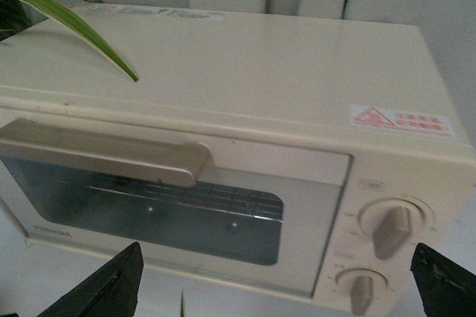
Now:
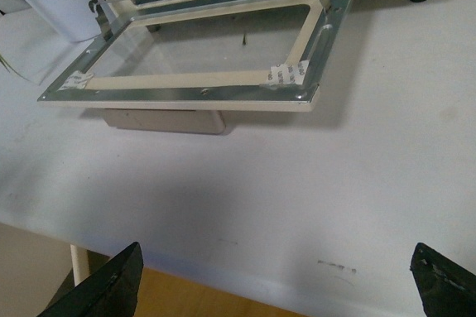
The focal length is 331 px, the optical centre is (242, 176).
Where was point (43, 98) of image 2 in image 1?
out of view
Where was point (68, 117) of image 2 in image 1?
out of view
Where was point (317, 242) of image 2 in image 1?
out of view
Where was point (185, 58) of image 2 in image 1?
hidden
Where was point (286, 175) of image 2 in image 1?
out of view
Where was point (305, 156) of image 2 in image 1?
out of view
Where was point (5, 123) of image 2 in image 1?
out of view
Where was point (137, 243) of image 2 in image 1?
on the gripper
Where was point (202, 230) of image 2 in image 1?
out of view
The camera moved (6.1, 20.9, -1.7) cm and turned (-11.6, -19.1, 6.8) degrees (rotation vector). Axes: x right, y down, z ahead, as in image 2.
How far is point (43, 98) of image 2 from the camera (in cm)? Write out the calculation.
Match in image 1: out of view, so can't triangulate
Depth by eye ~ 34.6 cm
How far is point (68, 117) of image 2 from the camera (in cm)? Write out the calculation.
Match in image 1: out of view, so can't triangulate
Depth by eye ~ 40.0 cm
